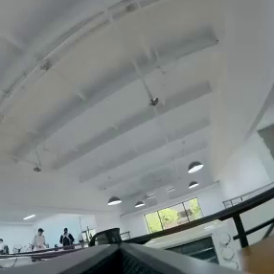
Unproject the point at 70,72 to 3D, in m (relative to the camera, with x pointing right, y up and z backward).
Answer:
(-1.116, 1.175, -2.365)

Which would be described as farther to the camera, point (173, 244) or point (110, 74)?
point (110, 74)

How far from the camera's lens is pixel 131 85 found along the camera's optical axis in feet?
10.099

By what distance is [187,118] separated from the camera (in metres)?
4.286

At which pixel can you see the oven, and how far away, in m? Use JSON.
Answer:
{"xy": [196, 238], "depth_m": 0.481}

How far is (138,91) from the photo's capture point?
324.9 centimetres

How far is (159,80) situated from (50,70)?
2.125 m

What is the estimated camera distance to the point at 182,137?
4.774 meters

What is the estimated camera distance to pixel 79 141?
3.790 metres

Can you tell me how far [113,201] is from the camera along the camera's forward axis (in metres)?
4.668

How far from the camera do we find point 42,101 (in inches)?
100.26

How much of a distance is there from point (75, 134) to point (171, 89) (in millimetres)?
2593

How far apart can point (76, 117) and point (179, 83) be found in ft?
8.031

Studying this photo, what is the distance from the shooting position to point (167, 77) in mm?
3176

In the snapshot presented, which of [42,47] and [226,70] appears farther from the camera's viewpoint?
[226,70]

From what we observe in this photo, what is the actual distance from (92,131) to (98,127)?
0.616 ft

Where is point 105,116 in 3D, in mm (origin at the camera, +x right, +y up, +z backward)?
(-764, 512, -3497)
